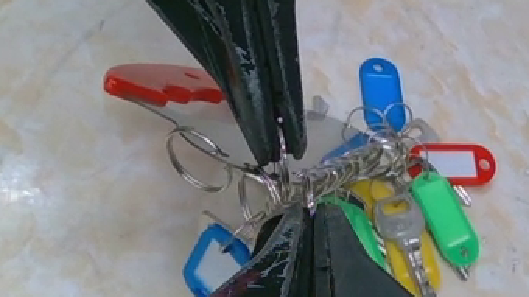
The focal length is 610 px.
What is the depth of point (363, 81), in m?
0.327
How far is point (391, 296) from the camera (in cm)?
9.0
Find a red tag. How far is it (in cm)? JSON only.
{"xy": [142, 84], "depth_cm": 25.3}
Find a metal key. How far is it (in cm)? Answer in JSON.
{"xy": [399, 216], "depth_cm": 28.2}
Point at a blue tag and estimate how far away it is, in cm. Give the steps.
Location: (218, 255)
Edge pixels: (187, 282), (233, 239)
Span in pixels = √((233 - 187)² + (282 - 239)²) = 63 px
Physical span ≈ 2.5 cm
Distance from the camera = focal length · physical span / span in pixels = 610 · 2.5 / 63 = 24.2 cm
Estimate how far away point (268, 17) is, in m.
0.150
